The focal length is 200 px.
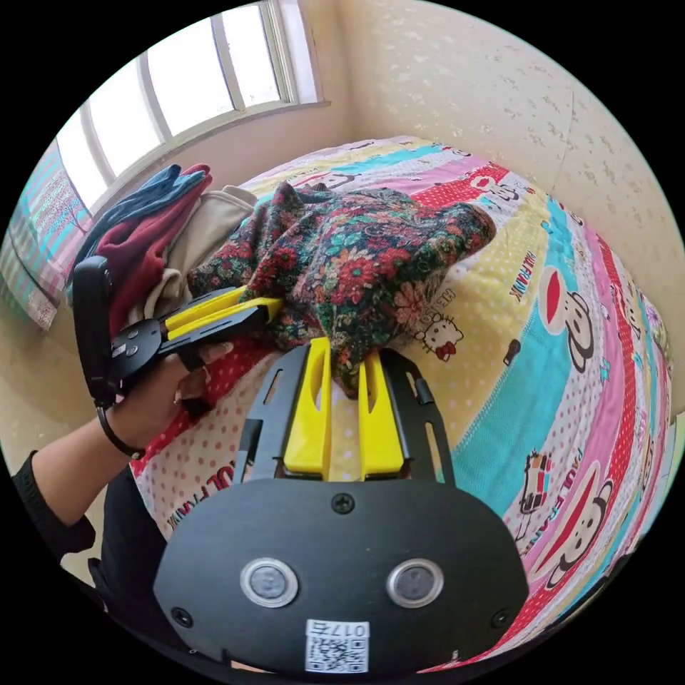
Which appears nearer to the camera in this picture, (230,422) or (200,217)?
(230,422)

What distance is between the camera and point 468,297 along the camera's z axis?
228 mm

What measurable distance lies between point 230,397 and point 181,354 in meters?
0.082

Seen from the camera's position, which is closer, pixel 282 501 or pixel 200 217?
pixel 282 501

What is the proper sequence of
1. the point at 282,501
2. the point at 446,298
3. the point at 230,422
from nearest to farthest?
1. the point at 282,501
2. the point at 230,422
3. the point at 446,298

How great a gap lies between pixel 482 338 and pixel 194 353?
0.289 m

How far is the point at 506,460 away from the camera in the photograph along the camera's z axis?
14.8 centimetres

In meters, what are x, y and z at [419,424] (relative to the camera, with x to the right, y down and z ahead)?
(0.030, 0.029, 0.071)

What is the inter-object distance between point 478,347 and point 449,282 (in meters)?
0.097

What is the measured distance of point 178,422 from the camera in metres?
0.171

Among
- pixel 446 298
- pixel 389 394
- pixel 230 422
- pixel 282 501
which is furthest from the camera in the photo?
pixel 446 298

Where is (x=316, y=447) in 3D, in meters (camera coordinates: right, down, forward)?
(-0.009, 0.034, 0.065)

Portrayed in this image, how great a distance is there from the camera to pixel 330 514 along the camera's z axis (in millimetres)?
42

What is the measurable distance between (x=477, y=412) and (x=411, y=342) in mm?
102

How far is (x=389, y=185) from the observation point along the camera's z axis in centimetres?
39.8

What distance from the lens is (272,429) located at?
0.070m

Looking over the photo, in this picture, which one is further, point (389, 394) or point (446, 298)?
point (446, 298)

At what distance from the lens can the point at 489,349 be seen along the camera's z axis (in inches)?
7.83

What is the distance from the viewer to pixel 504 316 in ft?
0.701

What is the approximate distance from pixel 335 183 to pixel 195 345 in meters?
0.544

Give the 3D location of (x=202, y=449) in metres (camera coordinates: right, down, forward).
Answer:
(-0.149, 0.104, 0.165)

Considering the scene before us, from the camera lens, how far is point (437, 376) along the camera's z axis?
192 millimetres

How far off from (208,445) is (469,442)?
0.863 feet
